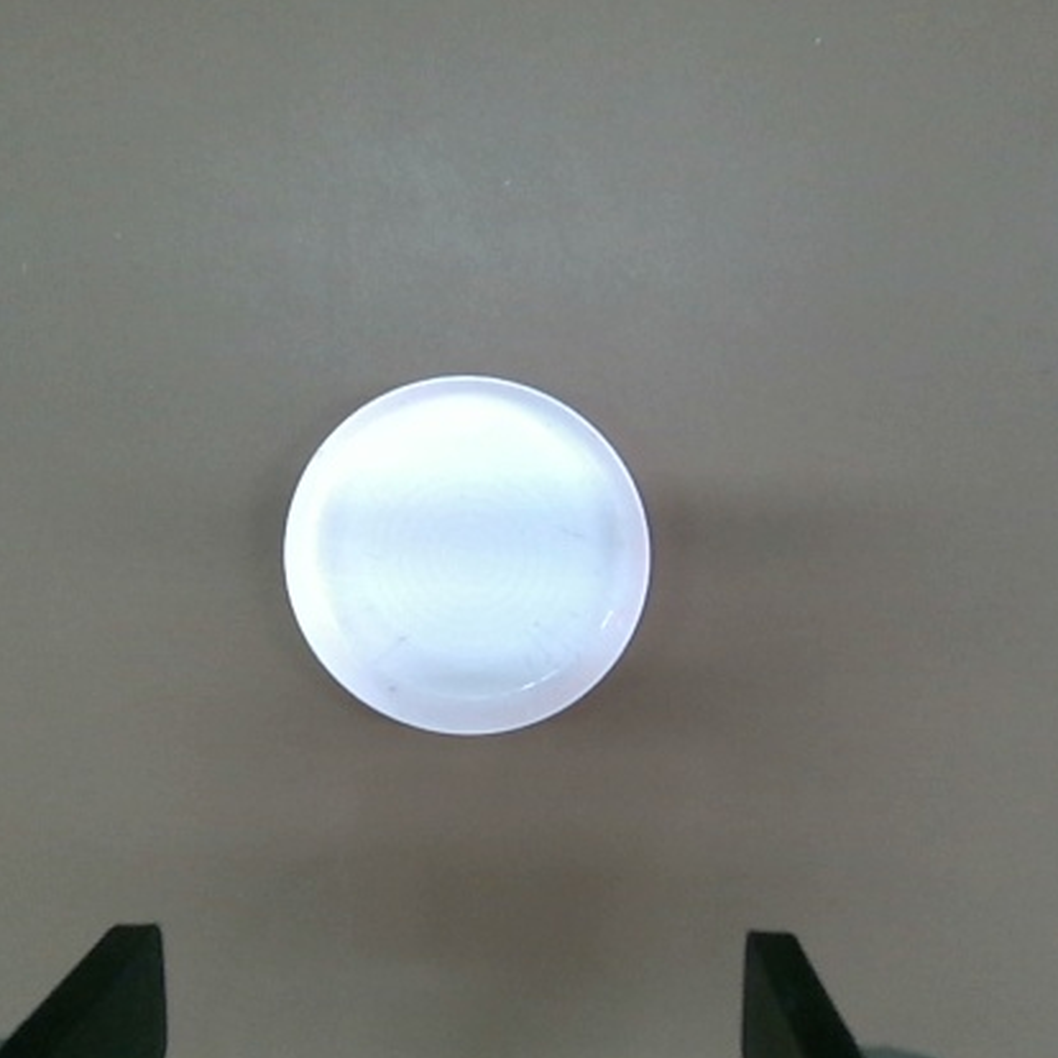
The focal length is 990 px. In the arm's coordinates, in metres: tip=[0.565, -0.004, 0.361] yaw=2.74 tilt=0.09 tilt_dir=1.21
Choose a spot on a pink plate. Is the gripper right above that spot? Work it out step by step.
Pink plate: at (466, 553)
Spot straight below the gripper: (497, 566)
Error right in the picture ≈ -0.016 m
Error up in the picture ≈ 0.007 m
Picture right, in the arm's axes = (cos(yaw), sin(yaw)) = (cos(2.74), sin(2.74)) = (-0.920, 0.391)
Picture up, in the arm's axes = (-sin(yaw), cos(yaw)) = (-0.391, -0.920)
Move = error right * picture right + error up * picture up = -0.016 * (-0.920, 0.391) + 0.007 * (-0.391, -0.920) = (0.012, -0.013) m
Goal = tip + move = (0.565, -0.004) + (0.012, -0.013) = (0.577, -0.017) m
Length of the move = sqrt(0.012^2 + (-0.013)^2) = 0.018 m
Lined up (within 0.02 m)? 0.018 < 0.02, so yes
